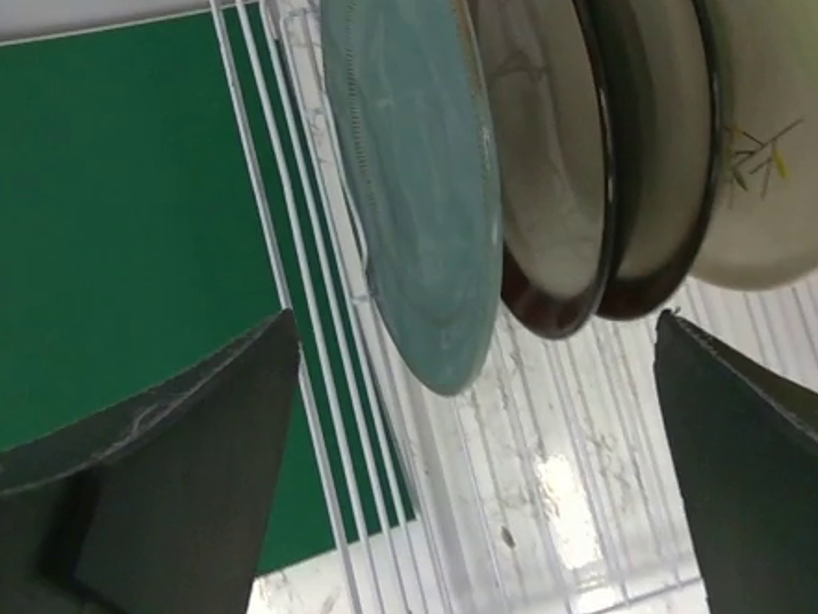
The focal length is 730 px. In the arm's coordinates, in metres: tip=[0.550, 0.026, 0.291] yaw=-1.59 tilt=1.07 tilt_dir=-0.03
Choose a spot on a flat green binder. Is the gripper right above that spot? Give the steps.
Flat green binder: pixel (60, 251)
Spot straight below the gripper: (470, 356)
Error right in the image ≈ -0.213 m
Error up in the image ≈ 0.060 m
Image right, in the arm's axes = (cos(yaw), sin(yaw)) = (cos(-1.59), sin(-1.59)) = (-0.019, -1.000)
Image up, in the arm's axes = (-sin(yaw), cos(yaw)) = (1.000, -0.019)
Move = error right · image right + error up · image up = -0.213 · (-0.019, -1.000) + 0.060 · (1.000, -0.019) = (0.064, 0.212) m
New position = tip + move = (0.550, 0.026) + (0.064, 0.212) = (0.614, 0.238) m
Length of the move = √(0.064² + 0.212²) = 0.221 m
Lined up (within 0.02 m)? 0.221 ≥ 0.02, so no
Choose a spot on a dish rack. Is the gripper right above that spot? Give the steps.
Dish rack: pixel (524, 520)
Spot straight below the gripper: (470, 356)
Error right in the image ≈ 0.030 m
Error up in the image ≈ -0.084 m
Image right, in the arm's axes = (cos(yaw), sin(yaw)) = (cos(-1.59), sin(-1.59)) = (-0.019, -1.000)
Image up, in the arm's axes = (-sin(yaw), cos(yaw)) = (1.000, -0.019)
Move = error right · image right + error up · image up = 0.030 · (-0.019, -1.000) + (-0.084) · (1.000, -0.019) = (-0.085, -0.028) m
New position = tip + move = (0.550, 0.026) + (-0.085, -0.028) = (0.465, -0.002) m
Length of the move = √((-0.085)² + (-0.028)²) = 0.089 m
Lined up (within 0.02 m)? 0.089 ≥ 0.02, so no
